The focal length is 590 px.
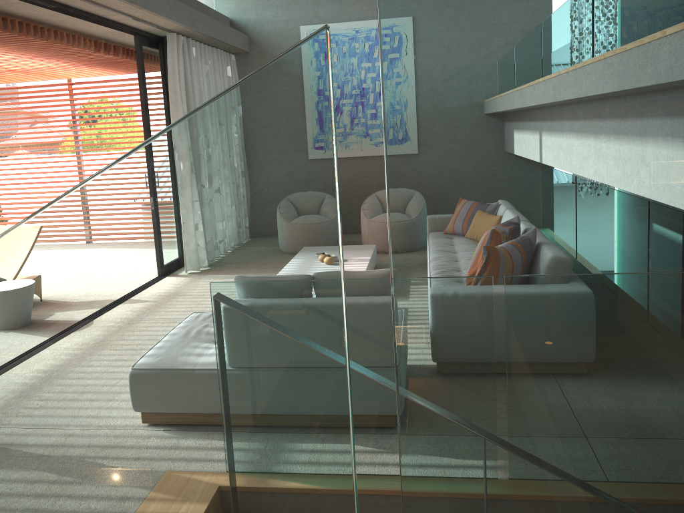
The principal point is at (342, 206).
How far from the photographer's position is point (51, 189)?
1732 cm

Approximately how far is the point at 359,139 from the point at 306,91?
873 centimetres

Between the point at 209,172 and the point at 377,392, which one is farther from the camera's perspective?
the point at 377,392

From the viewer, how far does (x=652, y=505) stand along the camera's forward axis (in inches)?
21.2

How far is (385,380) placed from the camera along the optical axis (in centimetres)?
259

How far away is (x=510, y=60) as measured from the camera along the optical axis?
50cm

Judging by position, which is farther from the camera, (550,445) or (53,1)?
(53,1)

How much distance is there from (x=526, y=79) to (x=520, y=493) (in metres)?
0.38

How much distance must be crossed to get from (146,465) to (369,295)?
2169 millimetres

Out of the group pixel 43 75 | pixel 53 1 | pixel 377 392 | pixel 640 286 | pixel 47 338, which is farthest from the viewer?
pixel 43 75

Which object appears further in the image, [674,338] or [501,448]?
[501,448]

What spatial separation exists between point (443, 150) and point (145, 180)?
28 cm

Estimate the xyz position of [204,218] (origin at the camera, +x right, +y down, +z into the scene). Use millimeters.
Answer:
(-131, 11, 561)

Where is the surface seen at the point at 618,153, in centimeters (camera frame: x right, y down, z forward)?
(24, -5, 50)

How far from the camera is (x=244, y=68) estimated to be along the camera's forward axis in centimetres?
933

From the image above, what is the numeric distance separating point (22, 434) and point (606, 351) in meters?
0.59

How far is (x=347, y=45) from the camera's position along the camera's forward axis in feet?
29.6

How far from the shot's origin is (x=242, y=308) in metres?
0.57

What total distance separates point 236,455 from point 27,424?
227 millimetres

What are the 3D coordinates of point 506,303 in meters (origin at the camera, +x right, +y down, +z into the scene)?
(0.15, 0.09, 0.53)

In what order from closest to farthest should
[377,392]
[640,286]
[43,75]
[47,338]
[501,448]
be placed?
[640,286], [501,448], [47,338], [377,392], [43,75]

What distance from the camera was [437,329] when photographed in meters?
0.54

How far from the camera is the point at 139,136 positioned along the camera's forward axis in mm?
9783
